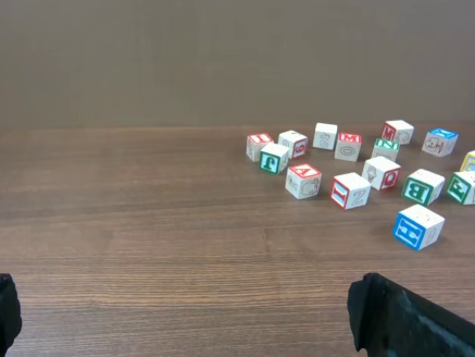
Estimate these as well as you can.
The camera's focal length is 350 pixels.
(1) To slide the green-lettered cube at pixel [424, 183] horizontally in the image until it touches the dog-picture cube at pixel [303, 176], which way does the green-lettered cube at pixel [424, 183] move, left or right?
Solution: left
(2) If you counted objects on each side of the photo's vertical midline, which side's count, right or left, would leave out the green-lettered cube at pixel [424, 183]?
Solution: left
